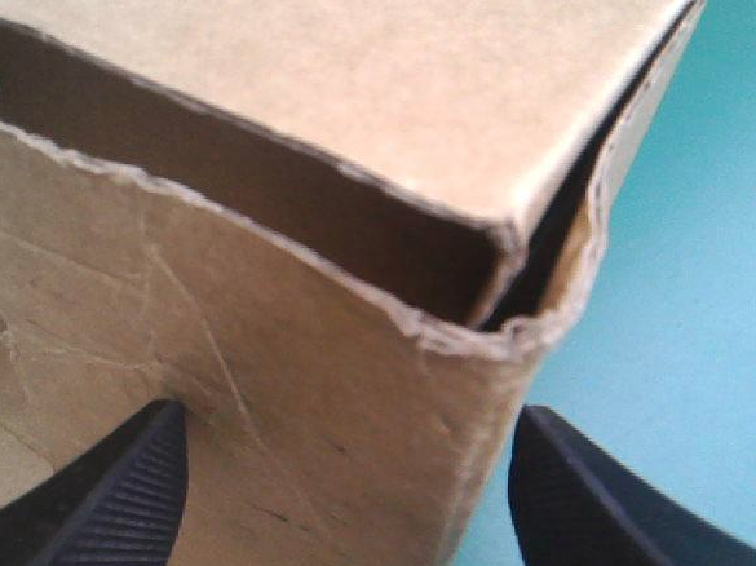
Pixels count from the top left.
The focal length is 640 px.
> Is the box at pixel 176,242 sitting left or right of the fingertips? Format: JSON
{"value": "left"}
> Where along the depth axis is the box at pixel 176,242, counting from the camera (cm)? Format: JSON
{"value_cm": 9.9}
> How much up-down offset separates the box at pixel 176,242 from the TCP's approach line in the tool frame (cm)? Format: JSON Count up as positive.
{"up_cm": 4.4}
